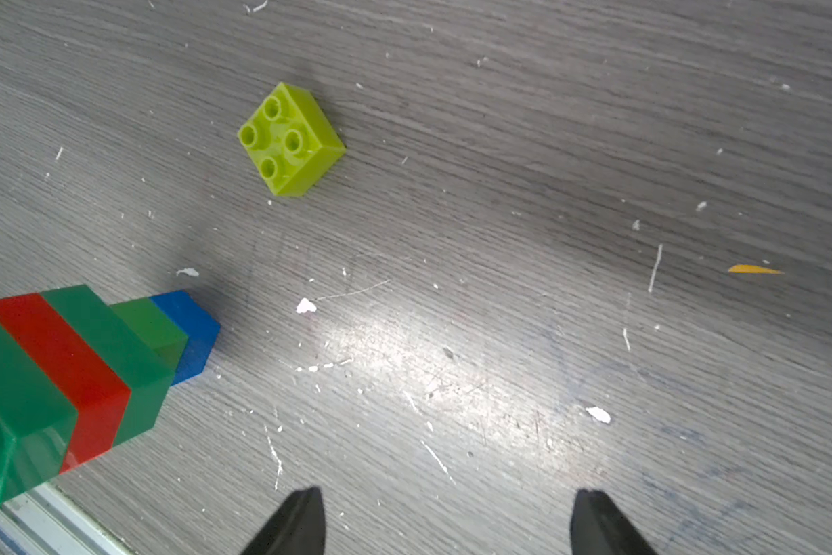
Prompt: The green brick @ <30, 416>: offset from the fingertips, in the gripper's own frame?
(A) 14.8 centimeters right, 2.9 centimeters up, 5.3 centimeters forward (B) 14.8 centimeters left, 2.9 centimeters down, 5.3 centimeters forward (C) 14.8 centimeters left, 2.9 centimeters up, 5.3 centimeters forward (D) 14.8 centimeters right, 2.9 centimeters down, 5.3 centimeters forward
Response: B

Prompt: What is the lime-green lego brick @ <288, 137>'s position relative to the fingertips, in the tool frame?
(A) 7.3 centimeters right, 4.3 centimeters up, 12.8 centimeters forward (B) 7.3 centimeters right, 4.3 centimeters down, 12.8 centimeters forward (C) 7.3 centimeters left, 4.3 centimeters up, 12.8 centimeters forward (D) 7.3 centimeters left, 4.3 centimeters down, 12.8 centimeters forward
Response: C

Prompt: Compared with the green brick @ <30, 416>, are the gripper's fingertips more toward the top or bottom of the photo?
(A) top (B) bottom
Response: B

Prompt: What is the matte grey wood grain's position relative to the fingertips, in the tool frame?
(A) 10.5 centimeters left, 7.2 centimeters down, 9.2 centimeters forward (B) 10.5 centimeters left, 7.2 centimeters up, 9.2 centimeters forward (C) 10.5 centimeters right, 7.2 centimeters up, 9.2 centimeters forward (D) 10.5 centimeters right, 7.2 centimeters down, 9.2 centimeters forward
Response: C

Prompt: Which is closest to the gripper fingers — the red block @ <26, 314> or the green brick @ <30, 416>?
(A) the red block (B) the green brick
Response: B

